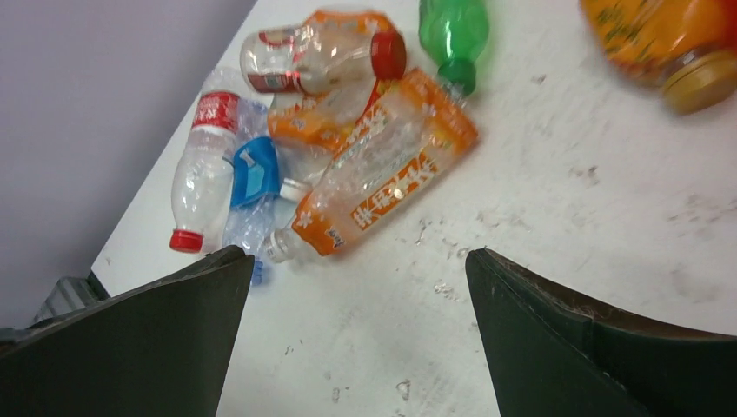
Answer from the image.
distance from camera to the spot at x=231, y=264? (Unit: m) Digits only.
0.129
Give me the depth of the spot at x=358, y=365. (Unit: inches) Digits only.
11.9
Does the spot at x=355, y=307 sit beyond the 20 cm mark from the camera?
yep
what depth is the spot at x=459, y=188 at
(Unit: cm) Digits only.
31.5
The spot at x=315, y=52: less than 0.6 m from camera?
yep
